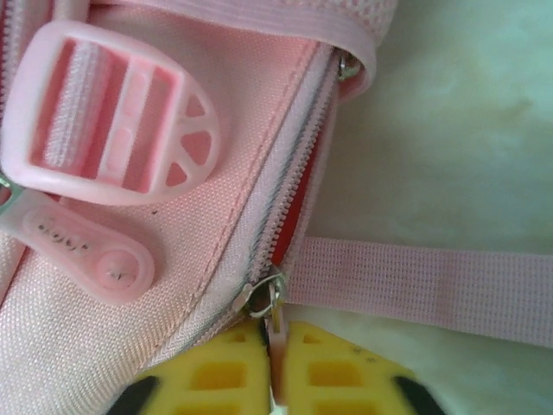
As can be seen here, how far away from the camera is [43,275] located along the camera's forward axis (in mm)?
81

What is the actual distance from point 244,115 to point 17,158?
4.7cm

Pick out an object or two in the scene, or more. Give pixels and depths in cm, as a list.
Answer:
- zipper slider (259, 296): 8.8 cm
- pink strap (415, 281): 11.5 cm
- rubber tag (86, 251): 7.4 cm
- pink buckle (112, 112): 6.8 cm

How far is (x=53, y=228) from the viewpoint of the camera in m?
0.07

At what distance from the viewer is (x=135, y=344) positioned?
3.26 inches

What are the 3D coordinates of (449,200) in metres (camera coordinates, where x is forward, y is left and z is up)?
(0.120, -0.062, 0.004)

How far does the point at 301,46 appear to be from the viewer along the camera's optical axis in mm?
83

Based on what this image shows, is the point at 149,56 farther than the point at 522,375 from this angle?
No

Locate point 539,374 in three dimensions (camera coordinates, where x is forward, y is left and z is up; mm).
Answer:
(100, -78, -49)

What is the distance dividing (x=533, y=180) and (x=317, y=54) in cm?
8.3

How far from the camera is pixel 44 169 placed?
64 mm

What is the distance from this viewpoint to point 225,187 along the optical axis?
0.08m

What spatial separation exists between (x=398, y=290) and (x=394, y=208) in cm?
3.1

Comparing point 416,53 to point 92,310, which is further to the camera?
point 416,53

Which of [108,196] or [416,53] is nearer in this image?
[108,196]

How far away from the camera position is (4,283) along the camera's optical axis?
0.08m

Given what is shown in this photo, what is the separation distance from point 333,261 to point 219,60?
0.259 ft

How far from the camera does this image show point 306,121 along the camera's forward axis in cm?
8.3
